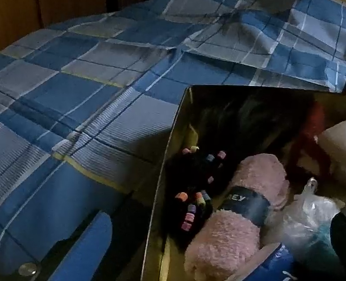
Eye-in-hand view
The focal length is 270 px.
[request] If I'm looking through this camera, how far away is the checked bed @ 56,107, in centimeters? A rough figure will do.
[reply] Roughly 39 cm.
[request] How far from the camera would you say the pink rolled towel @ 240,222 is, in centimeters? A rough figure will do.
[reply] Looks like 19 cm.
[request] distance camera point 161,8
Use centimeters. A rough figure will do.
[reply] 70 cm.
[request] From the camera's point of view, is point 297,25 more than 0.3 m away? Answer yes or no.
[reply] Yes.
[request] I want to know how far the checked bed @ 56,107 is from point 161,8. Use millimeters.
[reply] It comes to 468 mm.
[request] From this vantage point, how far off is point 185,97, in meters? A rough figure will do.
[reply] Point 185,97 sits about 0.30 m away.
